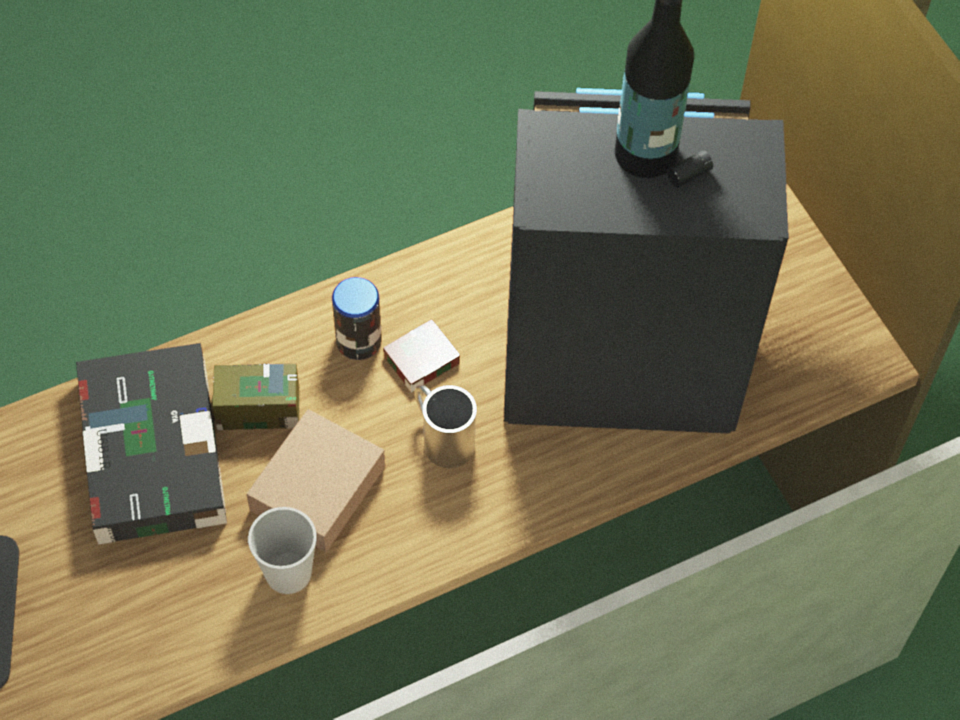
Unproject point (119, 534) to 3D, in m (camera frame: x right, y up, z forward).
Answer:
(-0.481, -0.233, 2.539)

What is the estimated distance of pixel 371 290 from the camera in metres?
2.619

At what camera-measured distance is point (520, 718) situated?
100.53 inches

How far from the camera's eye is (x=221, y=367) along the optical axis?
8.576ft

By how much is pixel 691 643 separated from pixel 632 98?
837 mm

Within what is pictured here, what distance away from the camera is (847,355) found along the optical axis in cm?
272.1

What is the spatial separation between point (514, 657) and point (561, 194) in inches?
22.48

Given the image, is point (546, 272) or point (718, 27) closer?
point (546, 272)

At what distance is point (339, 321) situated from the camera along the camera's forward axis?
262.6 centimetres

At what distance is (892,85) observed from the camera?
8.073 ft

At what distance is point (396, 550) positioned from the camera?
8.383ft

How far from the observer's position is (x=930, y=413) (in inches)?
136.68

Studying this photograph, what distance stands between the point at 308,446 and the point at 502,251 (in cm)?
44.5

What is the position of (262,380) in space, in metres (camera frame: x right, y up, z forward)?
(-0.298, -0.028, 2.605)

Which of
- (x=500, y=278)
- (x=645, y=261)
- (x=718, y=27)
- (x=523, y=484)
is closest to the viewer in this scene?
(x=645, y=261)

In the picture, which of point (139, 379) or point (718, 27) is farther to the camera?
point (718, 27)

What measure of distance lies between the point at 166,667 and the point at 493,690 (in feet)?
1.402
